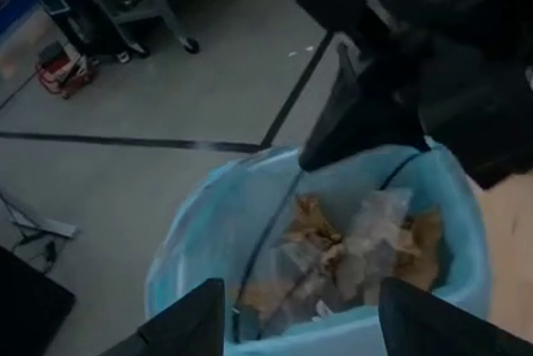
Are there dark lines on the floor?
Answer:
Yes, there are.
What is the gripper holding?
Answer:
Nothing visible between its fingers.
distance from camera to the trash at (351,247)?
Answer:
13.9 inches
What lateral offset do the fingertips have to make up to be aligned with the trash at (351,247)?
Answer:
Right by 2.3 inches
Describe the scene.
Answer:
A bin with a light blue plastic liner sits on a grey floor marked with dark lines, and it holds crumpled brown paper and clear plastic. Dark gripper fingers show at the bottom edge, and a large black object hangs over the bin from the upper right. Wheeled equipment and a small red item are in the upper left.
